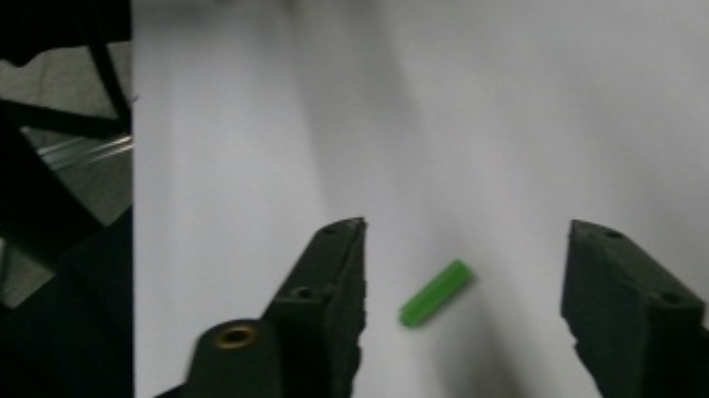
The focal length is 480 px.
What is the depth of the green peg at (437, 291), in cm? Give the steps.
True size ≈ 2.5 cm
Edges: (404, 322), (466, 265)
Apparent size = √((466 - 404)² + (322 - 265)²) = 84 px
Depth = focal length × true size / apparent size = 480 × 2.5 / 84 = 14.3 cm
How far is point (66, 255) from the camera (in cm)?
28.1
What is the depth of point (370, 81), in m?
0.185
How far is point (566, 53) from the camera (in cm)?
17.3
